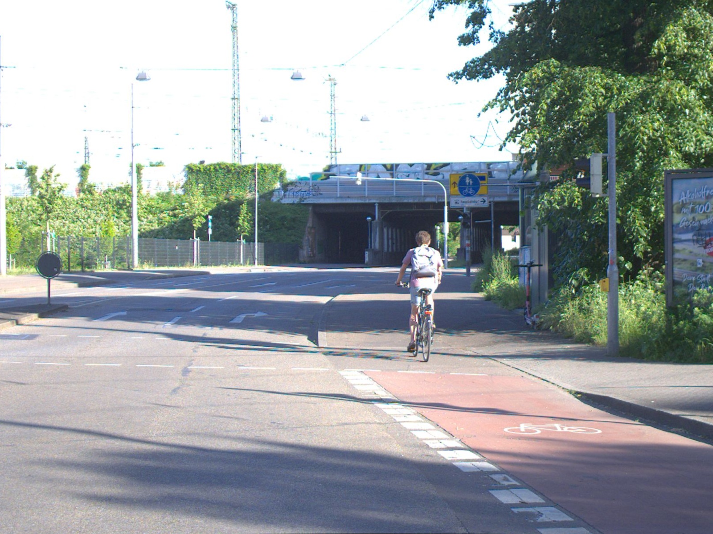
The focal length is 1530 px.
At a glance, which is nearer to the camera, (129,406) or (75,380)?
(129,406)

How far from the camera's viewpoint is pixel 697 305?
21172mm

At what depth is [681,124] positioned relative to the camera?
24.9 m

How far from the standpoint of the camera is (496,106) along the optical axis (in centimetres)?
2584

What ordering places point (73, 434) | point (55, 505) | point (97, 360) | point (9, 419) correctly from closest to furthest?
point (55, 505) → point (73, 434) → point (9, 419) → point (97, 360)

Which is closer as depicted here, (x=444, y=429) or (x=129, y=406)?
(x=444, y=429)

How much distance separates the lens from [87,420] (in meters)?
13.0

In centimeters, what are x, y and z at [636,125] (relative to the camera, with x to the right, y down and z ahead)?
(468, -235, 2549)

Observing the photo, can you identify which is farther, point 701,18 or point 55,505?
point 701,18

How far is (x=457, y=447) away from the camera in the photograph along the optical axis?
471 inches

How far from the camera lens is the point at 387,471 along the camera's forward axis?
1040 centimetres

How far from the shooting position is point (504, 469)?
1063 cm

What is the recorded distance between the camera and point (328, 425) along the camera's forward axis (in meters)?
13.3

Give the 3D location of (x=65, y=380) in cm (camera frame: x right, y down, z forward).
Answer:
(-330, 128, 1736)

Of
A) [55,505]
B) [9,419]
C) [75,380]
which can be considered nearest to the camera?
[55,505]

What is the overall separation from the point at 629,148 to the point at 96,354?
823 cm

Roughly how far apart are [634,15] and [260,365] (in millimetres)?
10139

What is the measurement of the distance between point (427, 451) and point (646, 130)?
14366mm

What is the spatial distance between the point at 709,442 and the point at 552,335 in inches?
601

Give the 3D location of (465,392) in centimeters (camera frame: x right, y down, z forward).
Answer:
(122, 139, 1699)

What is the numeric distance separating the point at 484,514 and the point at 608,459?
2623mm

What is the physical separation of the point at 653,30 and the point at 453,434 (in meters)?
16.2

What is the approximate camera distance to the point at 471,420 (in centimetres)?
1406
